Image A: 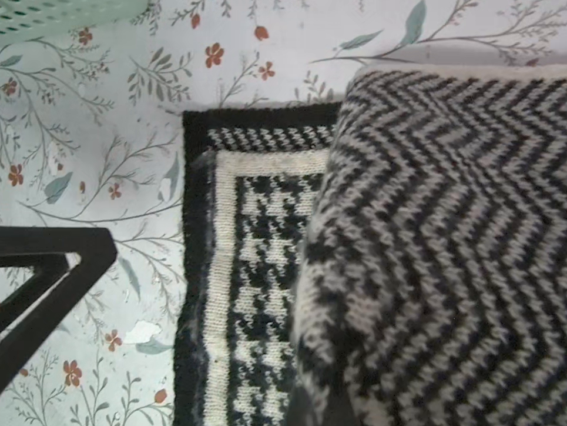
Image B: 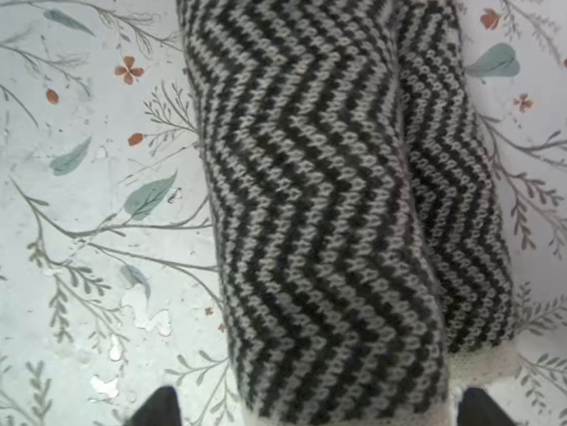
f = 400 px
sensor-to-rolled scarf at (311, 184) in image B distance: 0.133 metres.
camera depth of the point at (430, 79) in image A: 0.225 metres.
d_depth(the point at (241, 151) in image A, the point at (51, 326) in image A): 0.115 metres.
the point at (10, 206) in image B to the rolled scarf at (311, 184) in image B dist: 0.175 metres.
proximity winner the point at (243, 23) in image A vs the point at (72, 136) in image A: The point at (243, 23) in image A.
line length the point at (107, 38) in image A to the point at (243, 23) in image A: 0.126 metres.
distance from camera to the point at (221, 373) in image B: 0.213 metres.
